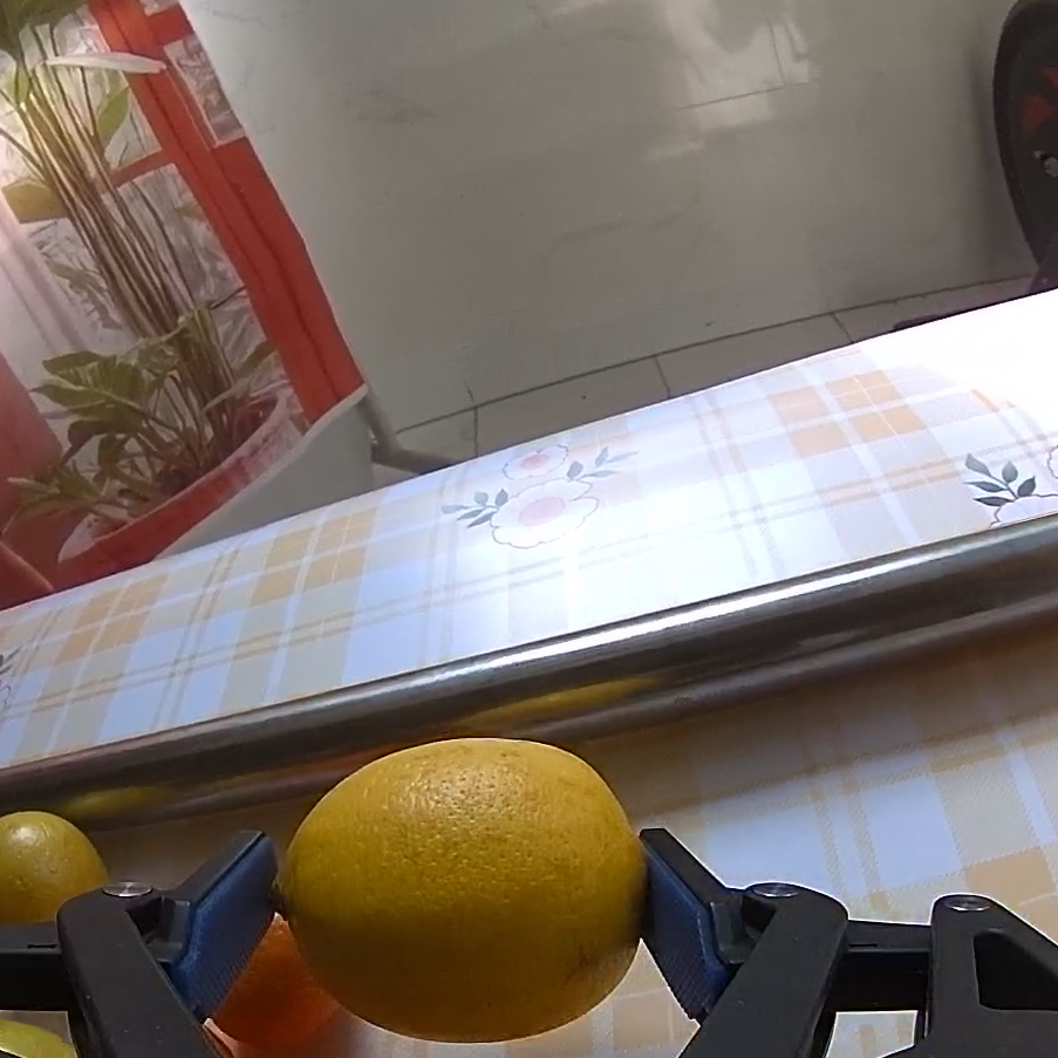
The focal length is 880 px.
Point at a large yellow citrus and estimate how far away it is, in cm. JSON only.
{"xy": [464, 892], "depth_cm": 11.4}
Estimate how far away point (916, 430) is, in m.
0.268
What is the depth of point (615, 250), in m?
1.188
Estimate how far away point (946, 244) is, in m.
1.113
